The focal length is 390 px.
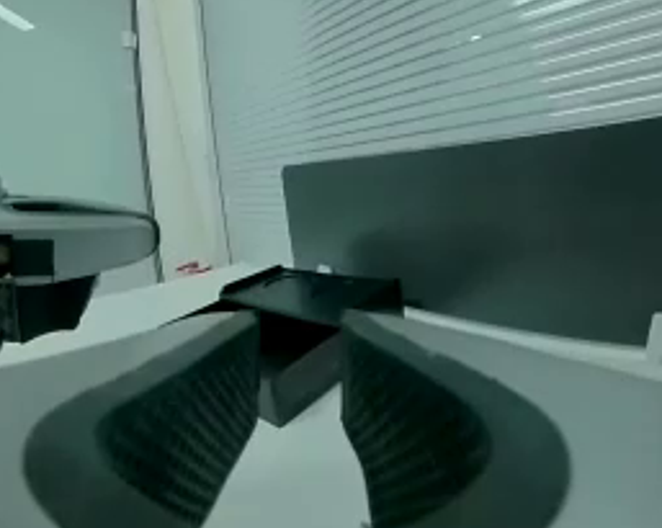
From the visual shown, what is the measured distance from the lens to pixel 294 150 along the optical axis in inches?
30.86

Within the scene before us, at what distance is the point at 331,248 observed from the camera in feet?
2.38

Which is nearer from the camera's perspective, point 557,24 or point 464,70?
point 557,24

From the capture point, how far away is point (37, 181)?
155.7cm

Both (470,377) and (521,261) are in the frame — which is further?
(521,261)

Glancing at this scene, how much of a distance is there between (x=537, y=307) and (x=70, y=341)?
0.70 m

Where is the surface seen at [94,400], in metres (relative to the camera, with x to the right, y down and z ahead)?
(-0.043, 0.028, 0.068)

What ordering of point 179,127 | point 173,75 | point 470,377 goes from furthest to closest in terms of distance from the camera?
point 179,127, point 173,75, point 470,377

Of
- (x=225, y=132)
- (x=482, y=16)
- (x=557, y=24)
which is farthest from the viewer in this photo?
(x=225, y=132)

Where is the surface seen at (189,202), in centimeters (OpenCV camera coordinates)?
(-73.9, -29.6, 194.7)

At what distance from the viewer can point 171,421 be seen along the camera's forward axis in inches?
3.31

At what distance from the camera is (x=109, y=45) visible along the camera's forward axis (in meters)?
1.54

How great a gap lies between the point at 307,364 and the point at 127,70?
6.111ft

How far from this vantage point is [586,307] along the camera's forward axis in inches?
16.38

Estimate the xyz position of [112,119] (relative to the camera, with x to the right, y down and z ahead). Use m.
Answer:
(-1.091, -0.655, 1.651)

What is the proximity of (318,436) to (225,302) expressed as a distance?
0.28 metres

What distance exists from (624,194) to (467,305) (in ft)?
0.82

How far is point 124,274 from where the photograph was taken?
1.87 metres

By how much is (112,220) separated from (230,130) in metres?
0.86

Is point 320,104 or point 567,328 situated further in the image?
point 320,104

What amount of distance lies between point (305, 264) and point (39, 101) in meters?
1.66

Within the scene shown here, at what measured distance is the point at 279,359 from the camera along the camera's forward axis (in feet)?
1.76

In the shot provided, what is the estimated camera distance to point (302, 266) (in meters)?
0.81
